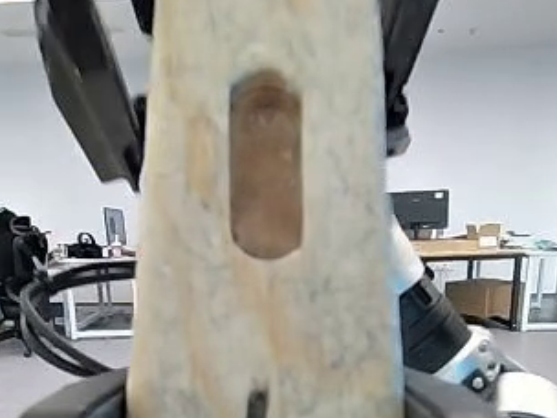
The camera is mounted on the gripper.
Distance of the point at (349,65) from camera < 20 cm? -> yes
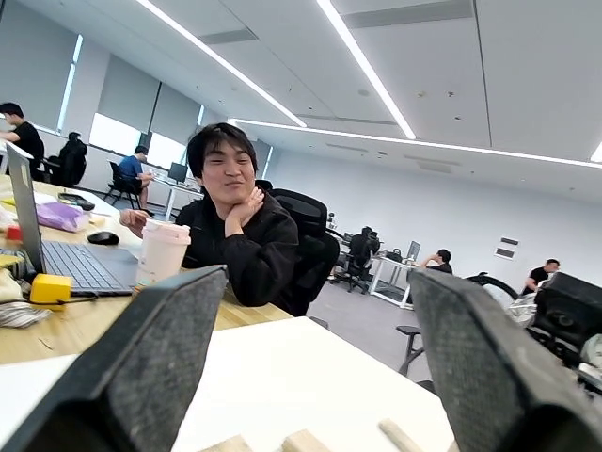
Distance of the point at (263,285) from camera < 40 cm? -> no
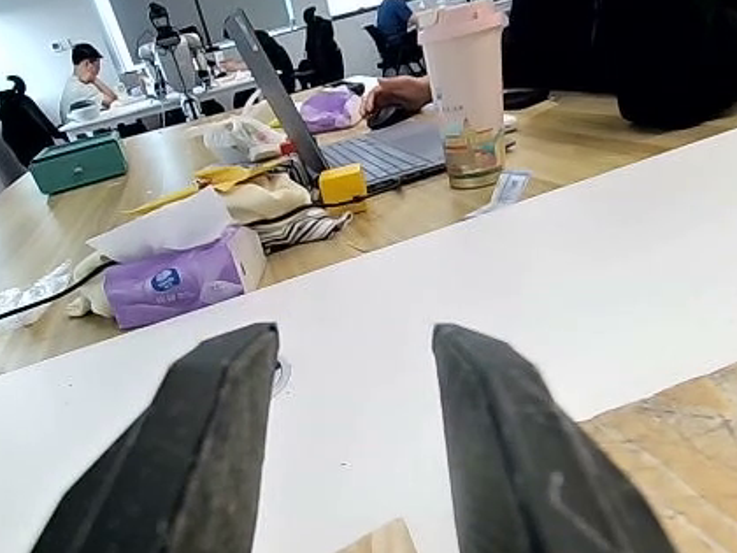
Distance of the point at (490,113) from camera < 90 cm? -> yes
